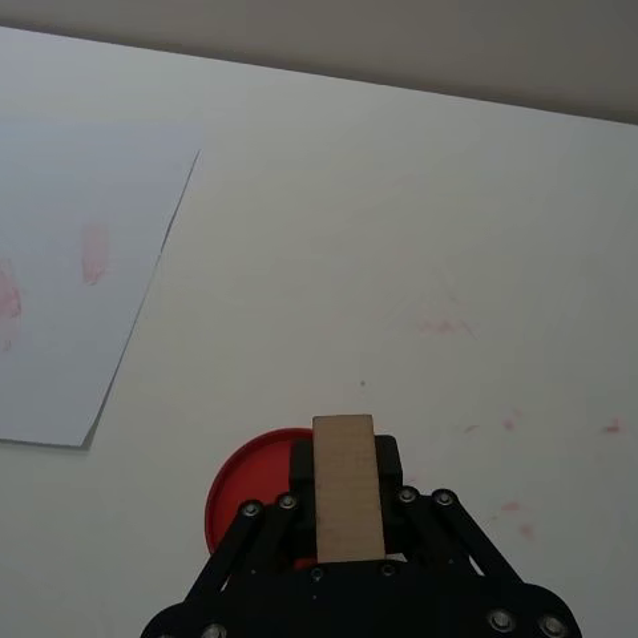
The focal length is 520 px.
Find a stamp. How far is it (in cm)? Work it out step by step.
Pixel: (347, 487)
Endpoints: (316, 489), (379, 487)
Apparent span = sqrt((379 - 316)^2 + (489 - 487)^2) = 63 px
Physical span: about 1.7 cm
Distance from the camera = focal length * physical span / apparent span = 520 * 1.7 / 63 = 14.0 cm
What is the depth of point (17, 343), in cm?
24.0
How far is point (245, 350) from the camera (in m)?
0.24
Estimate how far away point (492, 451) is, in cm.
22.0
